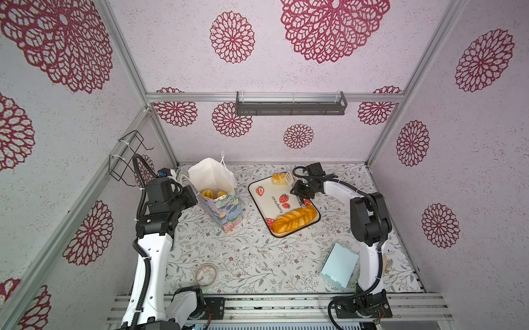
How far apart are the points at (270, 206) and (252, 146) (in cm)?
38.4
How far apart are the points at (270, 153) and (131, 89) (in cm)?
74.3
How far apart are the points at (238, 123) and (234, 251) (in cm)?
64.0
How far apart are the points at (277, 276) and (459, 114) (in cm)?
89.0
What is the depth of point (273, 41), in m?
0.788
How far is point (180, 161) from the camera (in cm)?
126.9
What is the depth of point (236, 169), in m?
1.218
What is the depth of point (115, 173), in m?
0.722
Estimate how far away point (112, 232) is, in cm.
76.9
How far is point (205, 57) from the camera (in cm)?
83.1
